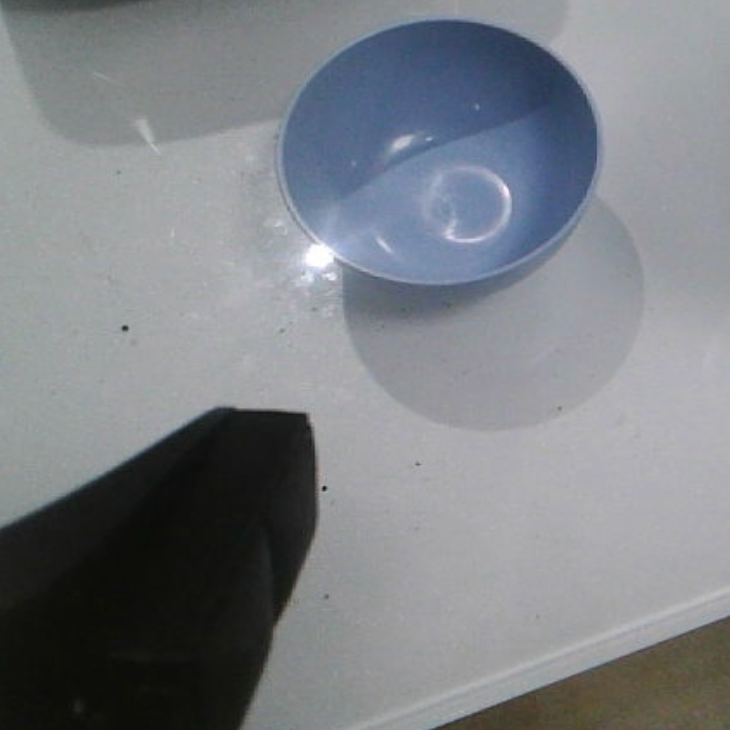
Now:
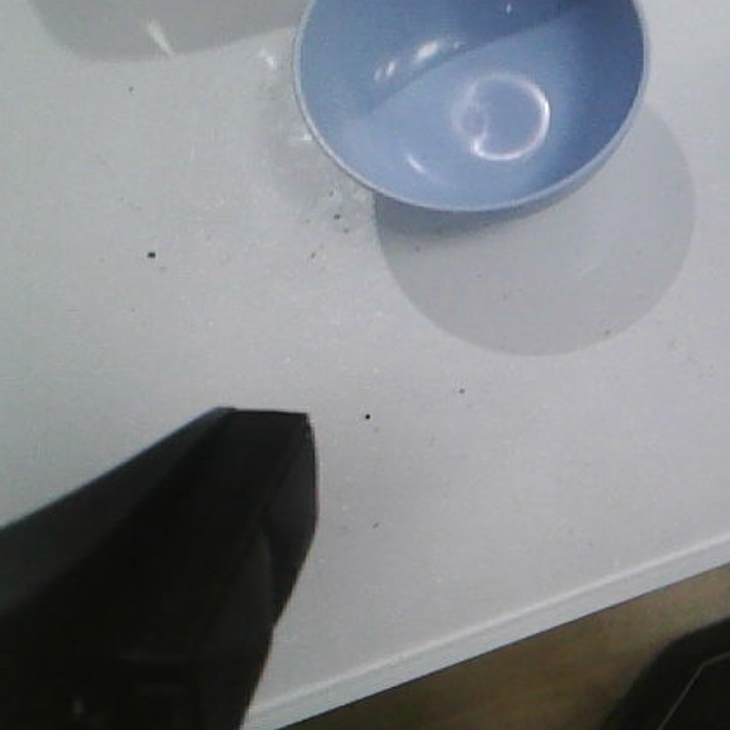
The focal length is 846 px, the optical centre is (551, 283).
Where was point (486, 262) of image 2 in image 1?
[448, 339]
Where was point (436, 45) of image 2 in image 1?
[410, 139]
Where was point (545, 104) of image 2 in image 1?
[508, 194]
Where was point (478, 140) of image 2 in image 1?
[444, 226]
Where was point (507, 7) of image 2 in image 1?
[475, 106]
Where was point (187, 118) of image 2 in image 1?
[169, 200]
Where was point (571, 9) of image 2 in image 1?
[534, 110]
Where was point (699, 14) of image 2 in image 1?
[652, 119]
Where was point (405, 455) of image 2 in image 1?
[360, 526]
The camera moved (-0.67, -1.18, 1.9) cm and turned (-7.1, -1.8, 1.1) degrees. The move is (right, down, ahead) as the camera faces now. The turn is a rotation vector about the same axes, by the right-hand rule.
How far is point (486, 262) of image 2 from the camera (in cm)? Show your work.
Match in image 1: (448, 339)
Lens distortion: small
Without the rotation = (448, 339) rotated by (7.1, 1.8, -1.1) degrees = (475, 236)
Disparity in y = 236 - 262 = -26 px
Pixels from centre = 236 - 283 = -47 px
Depth = (focal length × move down - pixels from centre × move ahead) / disparity = (846 × (-1.18) - (-47) × 1.9) / (-26) = (-998.28 - (-89.3)) / (-26) = -908.98 / (-26) = 35.0 cm
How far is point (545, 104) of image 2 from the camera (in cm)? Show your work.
Match in image 1: (508, 194)
Lens distortion: small
Without the rotation = (508, 194) rotated by (7.1, 1.8, -1.1) degrees = (531, 87)
Disparity in y = 87 - 104 = -17 px
Pixels from centre = 87 - 283 = -196 px
Depth = (focal length × move down - pixels from centre × move ahead) / disparity = (846 × (-1.18) - (-196) × 1.9) / (-17) = (-998.28 - (-372.4)) / (-17) = -625.88 / (-17) = 36.8 cm
